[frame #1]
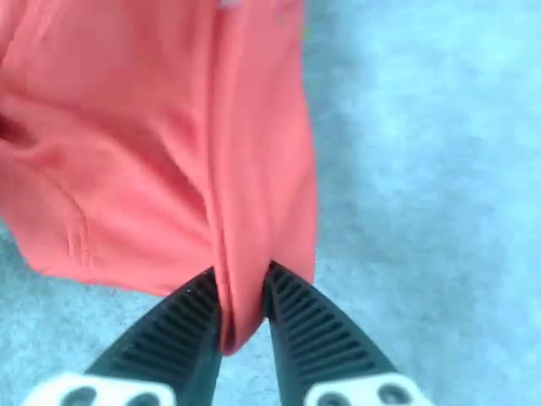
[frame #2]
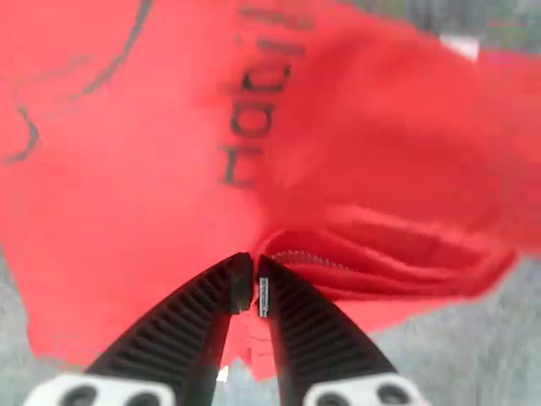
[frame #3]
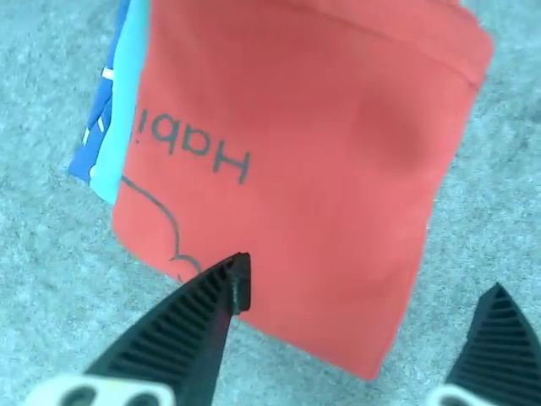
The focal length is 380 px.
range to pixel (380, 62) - 17cm
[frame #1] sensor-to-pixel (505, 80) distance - 23cm
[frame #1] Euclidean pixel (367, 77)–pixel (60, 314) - 22cm
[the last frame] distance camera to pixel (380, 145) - 18cm
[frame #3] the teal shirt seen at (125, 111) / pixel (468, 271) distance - 22cm
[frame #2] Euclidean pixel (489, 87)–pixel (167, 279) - 13cm
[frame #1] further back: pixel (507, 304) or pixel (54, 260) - pixel (507, 304)
